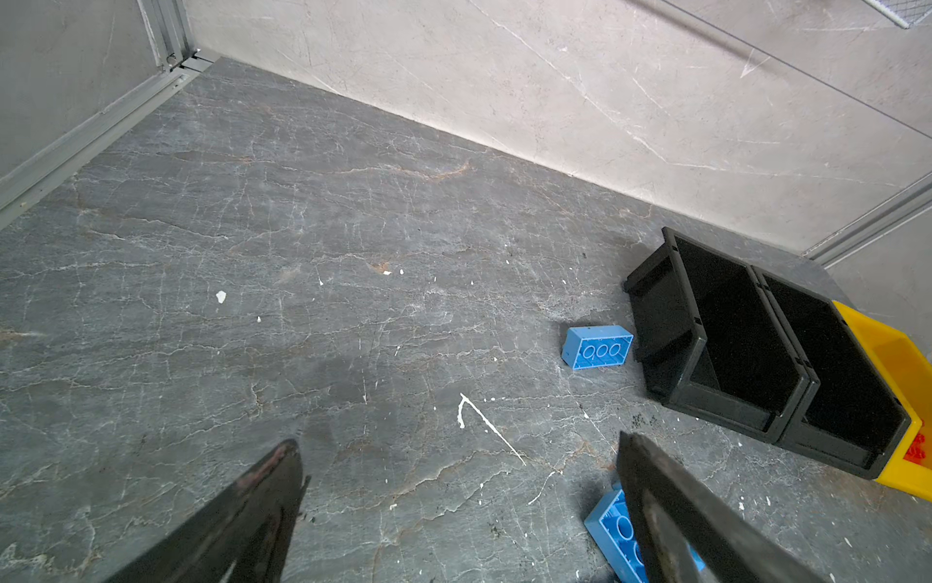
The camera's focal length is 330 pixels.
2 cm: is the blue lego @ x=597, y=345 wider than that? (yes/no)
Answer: yes
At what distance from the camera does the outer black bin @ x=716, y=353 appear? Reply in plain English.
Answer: Estimated at 38.1 cm.
